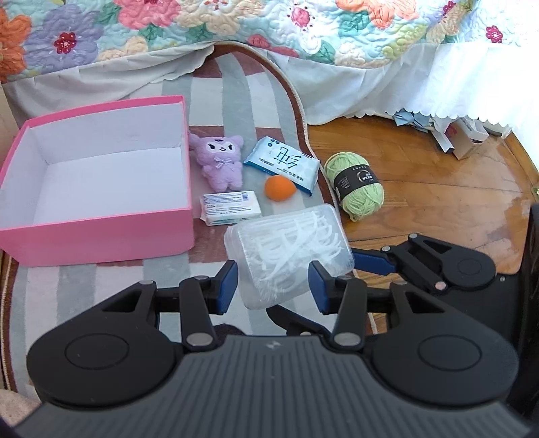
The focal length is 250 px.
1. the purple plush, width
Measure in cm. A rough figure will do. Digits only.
7
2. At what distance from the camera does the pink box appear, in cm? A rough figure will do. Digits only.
22
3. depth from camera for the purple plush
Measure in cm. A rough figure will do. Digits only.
37
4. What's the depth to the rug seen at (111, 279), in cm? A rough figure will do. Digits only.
27
